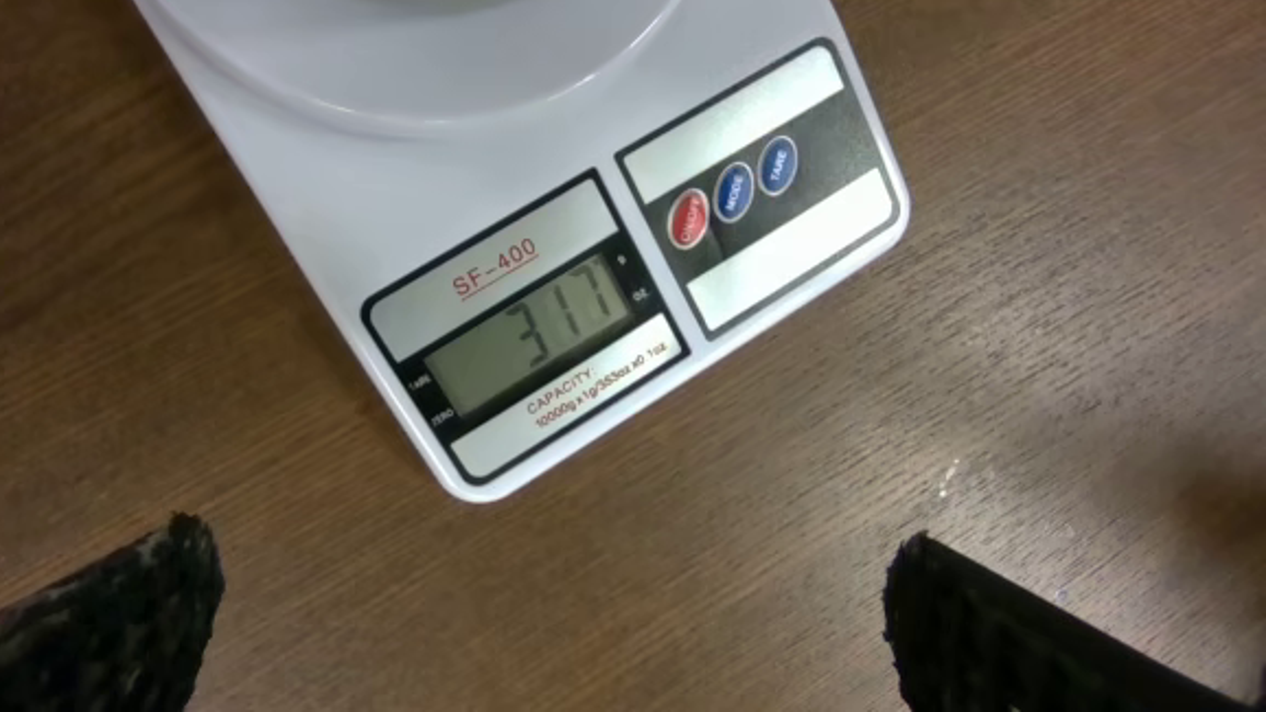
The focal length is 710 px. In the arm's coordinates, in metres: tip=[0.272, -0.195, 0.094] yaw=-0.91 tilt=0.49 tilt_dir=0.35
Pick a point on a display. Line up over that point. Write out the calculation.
Display: at (572, 307)
Where the gripper would land: (508, 454)
Gap right in the picture ≈ 0.015 m
Gap up in the picture ≈ 0.038 m
Picture right, in the arm's axes = (cos(yaw), sin(yaw)) = (cos(-0.91), sin(-0.91)) = (0.614, -0.790)
Picture up, in the arm's axes = (-sin(yaw), cos(yaw)) = (0.790, 0.614)
Move = gap right * picture right + gap up * picture up = 0.015 * (0.614, -0.790) + 0.038 * (0.790, 0.614) = (0.039, 0.011) m
Goal = tip + move = (0.272, -0.195) + (0.039, 0.011) = (0.311, -0.184) m
Distance to move = sqrt(0.039^2 + 0.011^2) = 0.041 m
Lined up to begin with (within 0.02 m)? 0.041 >= 0.02, so no
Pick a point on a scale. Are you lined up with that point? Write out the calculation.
Scale: at (572, 174)
Where the gripper would land: (508, 454)
Gap right in the picture ≈ 0.014 m
Gap up in the picture ≈ 0.070 m
Picture right, in the arm's axes = (cos(yaw), sin(yaw)) = (cos(-0.91), sin(-0.91)) = (0.614, -0.790)
Picture up, in the arm's axes = (-sin(yaw), cos(yaw)) = (0.790, 0.614)
Move = gap right * picture right + gap up * picture up = 0.014 * (0.614, -0.790) + 0.070 * (0.790, 0.614) = (0.064, 0.032) m
Goal = tip + move = (0.272, -0.195) + (0.064, 0.032) = (0.336, -0.163) m
Distance to move = sqrt(0.064^2 + 0.032^2) = 0.072 m
Lined up (within 0.02 m)? 0.072 >= 0.02, so no
